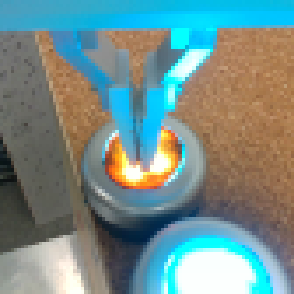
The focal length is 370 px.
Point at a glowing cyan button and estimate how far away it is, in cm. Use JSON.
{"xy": [208, 264], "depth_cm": 14.9}
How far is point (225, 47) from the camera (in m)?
0.312
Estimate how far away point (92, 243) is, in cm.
22.5
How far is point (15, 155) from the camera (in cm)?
126.8
